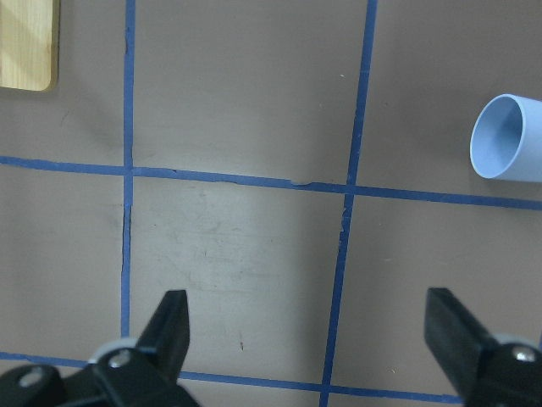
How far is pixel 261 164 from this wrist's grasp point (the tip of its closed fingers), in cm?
27.2

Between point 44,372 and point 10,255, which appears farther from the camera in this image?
point 10,255

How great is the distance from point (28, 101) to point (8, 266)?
0.188 meters

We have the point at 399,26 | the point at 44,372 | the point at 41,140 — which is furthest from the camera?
the point at 41,140

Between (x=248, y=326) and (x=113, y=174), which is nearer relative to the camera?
(x=113, y=174)

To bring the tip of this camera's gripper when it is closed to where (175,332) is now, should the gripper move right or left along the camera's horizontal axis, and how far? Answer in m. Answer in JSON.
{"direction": "left", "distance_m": 0.044}

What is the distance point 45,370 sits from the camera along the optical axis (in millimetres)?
96

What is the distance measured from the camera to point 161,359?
0.112m

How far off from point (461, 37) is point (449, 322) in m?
0.356

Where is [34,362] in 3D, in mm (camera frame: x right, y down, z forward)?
(-291, 191, 470)

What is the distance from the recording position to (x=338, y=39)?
0.392 metres

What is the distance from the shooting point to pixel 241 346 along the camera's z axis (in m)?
0.458

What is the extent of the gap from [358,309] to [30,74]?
0.427 m

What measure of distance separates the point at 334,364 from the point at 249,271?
148 mm

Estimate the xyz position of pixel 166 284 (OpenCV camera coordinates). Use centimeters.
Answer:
(-12.6, 9.3, 44.6)

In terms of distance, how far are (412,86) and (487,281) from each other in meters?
0.227

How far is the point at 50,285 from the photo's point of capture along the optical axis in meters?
0.451

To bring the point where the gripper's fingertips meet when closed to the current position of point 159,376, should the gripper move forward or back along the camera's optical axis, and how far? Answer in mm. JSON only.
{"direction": "back", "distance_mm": 70}

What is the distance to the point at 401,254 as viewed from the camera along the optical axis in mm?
432

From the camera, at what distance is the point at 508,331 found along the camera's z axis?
0.444 m

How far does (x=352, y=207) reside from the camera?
1.390 ft

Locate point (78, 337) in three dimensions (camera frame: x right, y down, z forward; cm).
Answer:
(-23.4, 15.9, 46.2)

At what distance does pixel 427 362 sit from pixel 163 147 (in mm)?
381

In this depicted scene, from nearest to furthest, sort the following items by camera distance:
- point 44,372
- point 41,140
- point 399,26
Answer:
point 44,372
point 399,26
point 41,140

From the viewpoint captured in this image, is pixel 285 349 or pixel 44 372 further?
pixel 285 349

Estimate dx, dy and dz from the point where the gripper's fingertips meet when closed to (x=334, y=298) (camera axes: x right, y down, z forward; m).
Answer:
(0.052, 0.070, 0.285)

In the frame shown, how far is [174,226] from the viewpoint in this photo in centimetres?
43.4
